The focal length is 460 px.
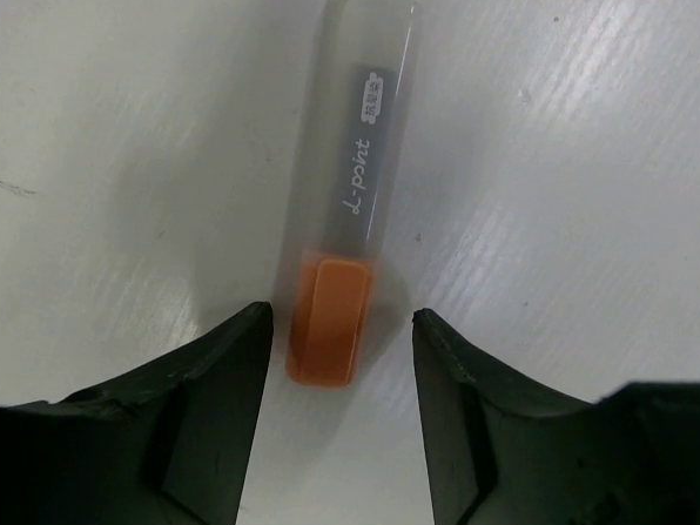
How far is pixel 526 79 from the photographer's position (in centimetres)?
14.2

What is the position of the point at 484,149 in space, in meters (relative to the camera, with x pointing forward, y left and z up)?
(0.146, -0.043, 0.036)

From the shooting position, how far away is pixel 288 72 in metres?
0.132

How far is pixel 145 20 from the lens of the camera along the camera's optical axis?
124 mm

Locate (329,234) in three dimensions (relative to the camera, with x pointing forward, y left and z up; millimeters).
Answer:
(140, 6, 9)

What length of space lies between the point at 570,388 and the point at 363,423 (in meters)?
0.082

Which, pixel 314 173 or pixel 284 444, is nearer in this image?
pixel 314 173

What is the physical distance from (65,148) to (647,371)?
21.8 cm

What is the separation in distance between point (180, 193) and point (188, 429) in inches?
3.05

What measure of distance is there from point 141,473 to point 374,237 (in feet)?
0.324

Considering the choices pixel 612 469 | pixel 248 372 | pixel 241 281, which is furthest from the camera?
pixel 241 281

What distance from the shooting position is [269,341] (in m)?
0.151

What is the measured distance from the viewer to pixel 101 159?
132 millimetres

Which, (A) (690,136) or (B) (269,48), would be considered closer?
(B) (269,48)

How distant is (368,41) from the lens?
13.3 cm

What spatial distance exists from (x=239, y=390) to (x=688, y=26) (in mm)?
176

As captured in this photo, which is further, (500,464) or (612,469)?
(500,464)

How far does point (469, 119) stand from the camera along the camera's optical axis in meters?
0.143

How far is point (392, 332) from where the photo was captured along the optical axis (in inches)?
6.27

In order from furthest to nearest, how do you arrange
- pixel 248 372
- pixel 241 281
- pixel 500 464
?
pixel 241 281 > pixel 248 372 > pixel 500 464

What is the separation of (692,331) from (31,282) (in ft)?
0.771

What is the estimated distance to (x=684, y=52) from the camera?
0.481ft

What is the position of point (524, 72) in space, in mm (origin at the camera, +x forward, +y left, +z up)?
(141, -54, 59)
